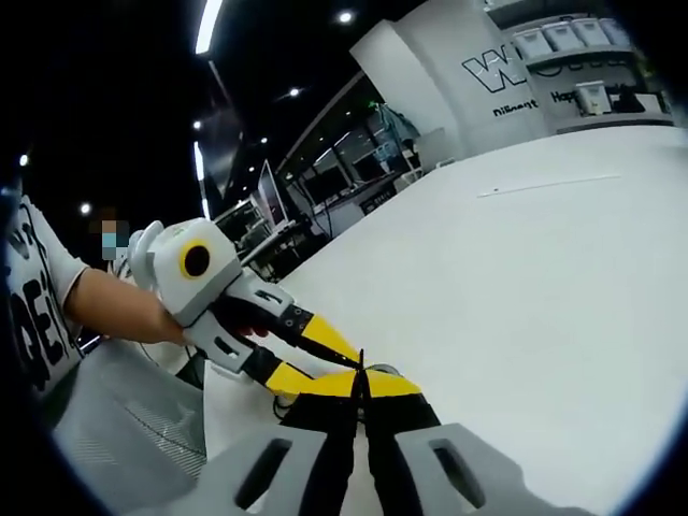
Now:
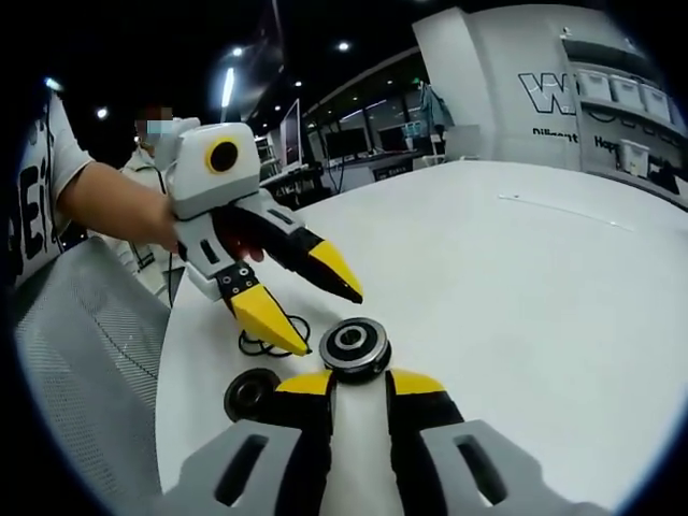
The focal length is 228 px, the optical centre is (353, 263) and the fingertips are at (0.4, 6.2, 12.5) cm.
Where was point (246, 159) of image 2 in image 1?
[218, 255]
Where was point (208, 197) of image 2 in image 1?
[198, 301]
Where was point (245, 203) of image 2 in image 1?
[234, 289]
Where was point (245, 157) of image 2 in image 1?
[217, 253]
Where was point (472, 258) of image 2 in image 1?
[465, 272]
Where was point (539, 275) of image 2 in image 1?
[533, 265]
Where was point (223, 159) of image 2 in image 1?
[196, 264]
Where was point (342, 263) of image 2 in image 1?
[336, 336]
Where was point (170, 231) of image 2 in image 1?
[181, 337]
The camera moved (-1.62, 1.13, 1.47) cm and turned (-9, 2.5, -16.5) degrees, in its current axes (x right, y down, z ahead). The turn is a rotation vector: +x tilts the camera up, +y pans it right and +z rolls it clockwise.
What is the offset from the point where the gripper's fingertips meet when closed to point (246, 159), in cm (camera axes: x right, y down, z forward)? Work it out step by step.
Match in image 1: (218, 255)
Lens distortion: too large to triangulate
Depth by eye ≈ 15.0 cm
Right of the camera ≈ -8.3 cm
Down from the camera ≈ -8.1 cm
Offset = (right, down, depth) − fingertips = (-8.3, -8.1, 15.0) − (0.4, 6.2, 12.5) = (-8.7, -14.3, 2.5) cm
Is that point where the fingertips would close? no
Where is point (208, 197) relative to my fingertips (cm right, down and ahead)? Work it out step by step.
Match in image 1: (198, 301)
Lens distortion: too large to triangulate
Depth by eye ≈ 13.7 cm
Right of the camera ≈ -10.6 cm
Down from the camera ≈ -4.9 cm
Offset = (right, down, depth) − fingertips = (-10.6, -4.9, 13.7) − (0.4, 6.2, 12.5) = (-11.0, -11.1, 1.2) cm
Is that point where the fingertips would close? no
